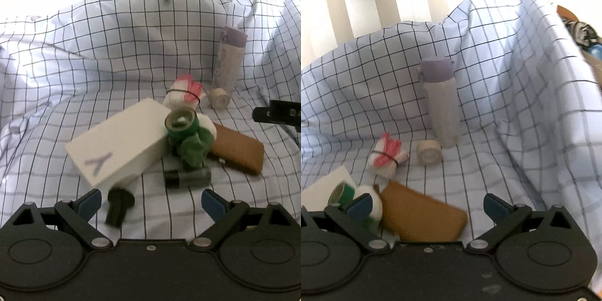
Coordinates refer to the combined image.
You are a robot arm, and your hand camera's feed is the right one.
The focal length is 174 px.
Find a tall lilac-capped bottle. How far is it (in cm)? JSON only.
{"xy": [441, 102], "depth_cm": 30.6}
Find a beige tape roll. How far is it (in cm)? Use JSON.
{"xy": [428, 153], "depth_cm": 31.7}
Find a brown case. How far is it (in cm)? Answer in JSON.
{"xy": [423, 218], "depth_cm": 22.8}
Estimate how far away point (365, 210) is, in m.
0.11
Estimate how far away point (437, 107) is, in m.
0.32
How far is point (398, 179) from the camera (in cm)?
31.8
